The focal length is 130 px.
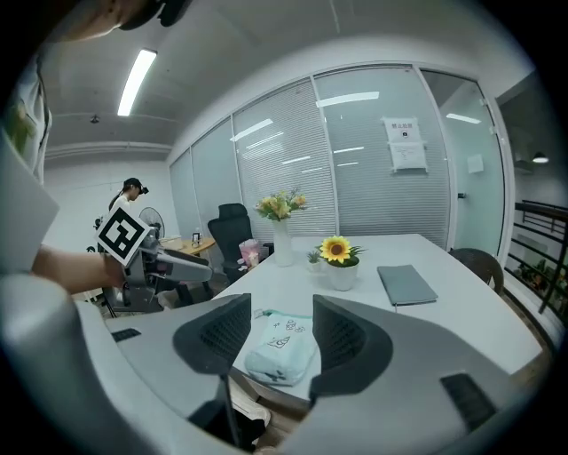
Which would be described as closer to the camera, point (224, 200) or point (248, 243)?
point (248, 243)

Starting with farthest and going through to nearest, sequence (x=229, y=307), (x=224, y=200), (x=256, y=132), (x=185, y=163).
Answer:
(x=185, y=163)
(x=224, y=200)
(x=256, y=132)
(x=229, y=307)

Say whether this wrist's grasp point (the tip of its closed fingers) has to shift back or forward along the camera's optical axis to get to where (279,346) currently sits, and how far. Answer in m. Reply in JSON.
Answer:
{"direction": "forward", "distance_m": 0.116}

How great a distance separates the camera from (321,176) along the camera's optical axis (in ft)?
3.891

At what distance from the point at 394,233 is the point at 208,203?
8.037 feet

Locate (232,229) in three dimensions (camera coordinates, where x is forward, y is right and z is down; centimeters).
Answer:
(136.5, -52.4, 0.5)

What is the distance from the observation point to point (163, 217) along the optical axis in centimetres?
233.5

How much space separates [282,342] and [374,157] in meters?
1.380

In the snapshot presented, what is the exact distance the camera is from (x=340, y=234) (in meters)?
1.233

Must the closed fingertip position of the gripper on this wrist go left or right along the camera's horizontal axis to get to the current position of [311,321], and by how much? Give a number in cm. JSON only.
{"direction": "right", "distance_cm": 8.0}

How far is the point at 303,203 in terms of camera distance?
0.584 metres

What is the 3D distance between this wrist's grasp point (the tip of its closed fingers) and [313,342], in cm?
21.8

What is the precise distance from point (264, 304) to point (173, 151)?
3.457 m

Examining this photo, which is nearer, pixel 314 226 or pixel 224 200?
pixel 314 226

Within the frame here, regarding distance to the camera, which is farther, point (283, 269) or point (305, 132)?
point (305, 132)

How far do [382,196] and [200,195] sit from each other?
2.504 m

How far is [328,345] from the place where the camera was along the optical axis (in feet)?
0.244

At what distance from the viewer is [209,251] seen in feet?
7.046

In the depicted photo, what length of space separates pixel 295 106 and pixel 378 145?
0.905 metres

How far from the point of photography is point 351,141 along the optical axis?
0.994 meters

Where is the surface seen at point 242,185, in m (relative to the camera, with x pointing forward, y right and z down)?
(1.600, -0.488, -0.552)

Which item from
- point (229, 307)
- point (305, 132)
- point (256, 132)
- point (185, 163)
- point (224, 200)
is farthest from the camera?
point (185, 163)

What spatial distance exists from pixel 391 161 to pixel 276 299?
1352 mm

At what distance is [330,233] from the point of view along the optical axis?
126.4 centimetres

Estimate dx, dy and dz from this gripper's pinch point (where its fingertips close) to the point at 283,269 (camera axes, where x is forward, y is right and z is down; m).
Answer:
(0.517, 0.016, 0.140)

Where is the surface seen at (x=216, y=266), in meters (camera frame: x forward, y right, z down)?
(2.101, -1.095, 0.626)

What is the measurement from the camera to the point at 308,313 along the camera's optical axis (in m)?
0.337
